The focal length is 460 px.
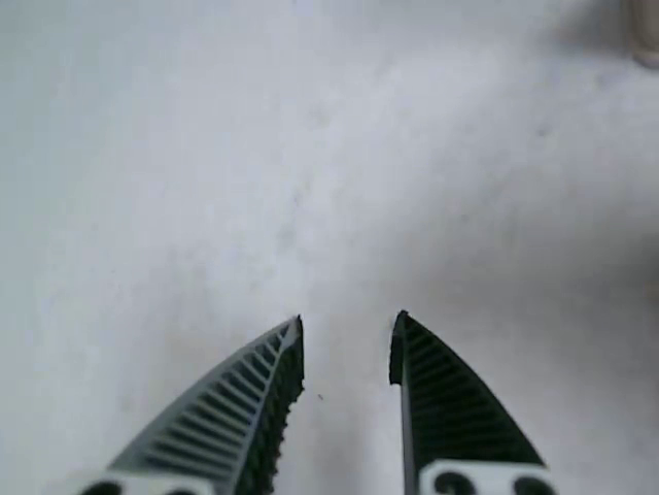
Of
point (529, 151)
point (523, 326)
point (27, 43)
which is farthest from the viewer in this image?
point (27, 43)

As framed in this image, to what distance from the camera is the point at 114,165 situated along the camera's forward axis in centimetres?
25.0

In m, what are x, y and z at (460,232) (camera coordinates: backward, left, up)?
(-0.170, -0.048, 0.006)

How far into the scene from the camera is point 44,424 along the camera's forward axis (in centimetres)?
20.2

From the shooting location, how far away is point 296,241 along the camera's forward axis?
7.59 inches

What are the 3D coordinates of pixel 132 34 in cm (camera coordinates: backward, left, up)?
(-29.0, 12.2, 13.3)

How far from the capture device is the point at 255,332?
7.23 inches

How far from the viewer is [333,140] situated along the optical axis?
8.09 inches

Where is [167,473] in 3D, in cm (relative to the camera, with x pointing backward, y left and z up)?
(-7.8, 2.7, -3.8)

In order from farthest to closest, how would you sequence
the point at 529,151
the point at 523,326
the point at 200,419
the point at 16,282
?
the point at 16,282
the point at 529,151
the point at 523,326
the point at 200,419

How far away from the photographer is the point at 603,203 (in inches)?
6.19

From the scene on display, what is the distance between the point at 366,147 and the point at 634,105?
0.099m

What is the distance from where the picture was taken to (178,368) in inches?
7.47

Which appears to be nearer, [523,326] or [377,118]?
[523,326]

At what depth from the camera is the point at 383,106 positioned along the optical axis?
0.203 m

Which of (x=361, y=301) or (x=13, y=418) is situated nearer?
(x=361, y=301)

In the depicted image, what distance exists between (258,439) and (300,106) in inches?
6.57

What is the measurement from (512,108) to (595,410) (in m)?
0.111

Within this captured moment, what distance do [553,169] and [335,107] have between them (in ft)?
0.317

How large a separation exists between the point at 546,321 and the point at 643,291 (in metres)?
0.030

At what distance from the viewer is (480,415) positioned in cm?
9.0

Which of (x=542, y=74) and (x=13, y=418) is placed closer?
(x=542, y=74)
